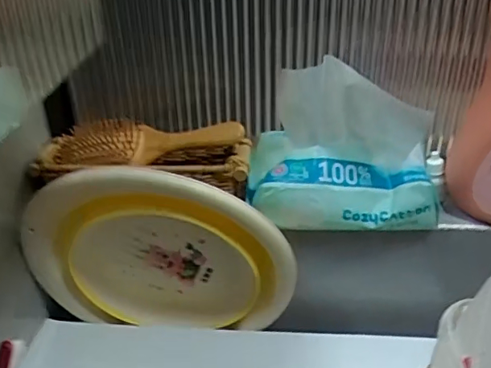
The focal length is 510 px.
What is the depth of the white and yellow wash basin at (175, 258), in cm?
55.5
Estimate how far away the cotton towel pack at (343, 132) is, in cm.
53.4
